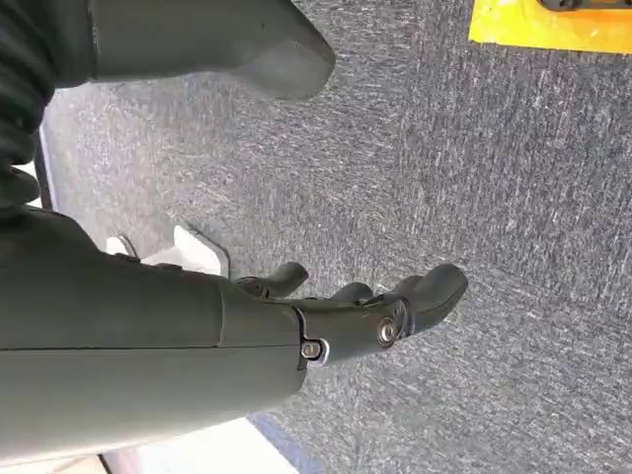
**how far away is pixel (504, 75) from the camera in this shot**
56.1 cm.

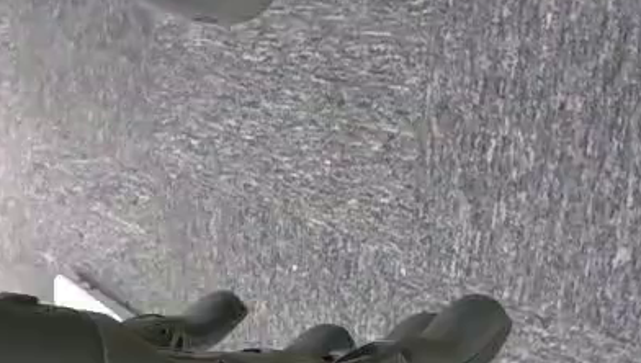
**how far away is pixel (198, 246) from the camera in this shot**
102.3 cm.

